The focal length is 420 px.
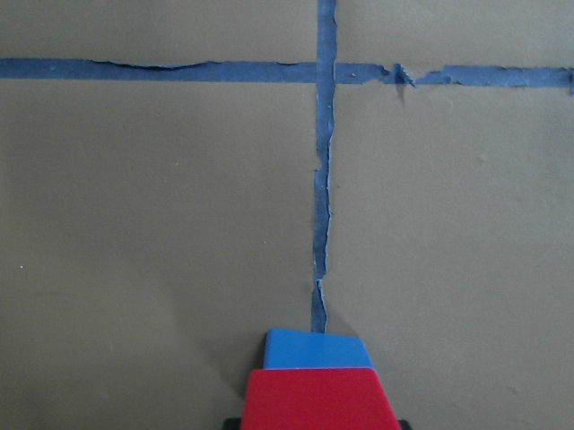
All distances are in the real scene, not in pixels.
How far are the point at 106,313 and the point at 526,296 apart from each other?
22.3 cm

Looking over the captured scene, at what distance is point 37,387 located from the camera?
22.4cm

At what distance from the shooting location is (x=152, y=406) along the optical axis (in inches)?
8.87

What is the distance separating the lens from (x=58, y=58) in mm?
205

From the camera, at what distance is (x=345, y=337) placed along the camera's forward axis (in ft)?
0.722

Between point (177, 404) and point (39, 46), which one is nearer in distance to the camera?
point (39, 46)

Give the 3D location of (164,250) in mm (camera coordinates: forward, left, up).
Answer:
(216, 64, -17)

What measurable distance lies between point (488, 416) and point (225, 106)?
0.716 ft

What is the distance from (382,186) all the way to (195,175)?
0.314 feet

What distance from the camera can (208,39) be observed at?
0.673 feet

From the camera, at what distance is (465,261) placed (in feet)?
0.716

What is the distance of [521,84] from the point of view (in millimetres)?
209

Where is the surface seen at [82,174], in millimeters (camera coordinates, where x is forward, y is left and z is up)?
(212, 104, 22)

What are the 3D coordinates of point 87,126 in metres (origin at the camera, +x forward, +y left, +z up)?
(0.209, 0.100, 0.045)

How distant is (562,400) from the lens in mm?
227

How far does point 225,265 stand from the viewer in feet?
0.713

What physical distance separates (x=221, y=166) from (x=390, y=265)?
102 mm

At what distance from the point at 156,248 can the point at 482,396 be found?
0.193 metres

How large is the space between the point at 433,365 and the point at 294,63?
17.4 centimetres
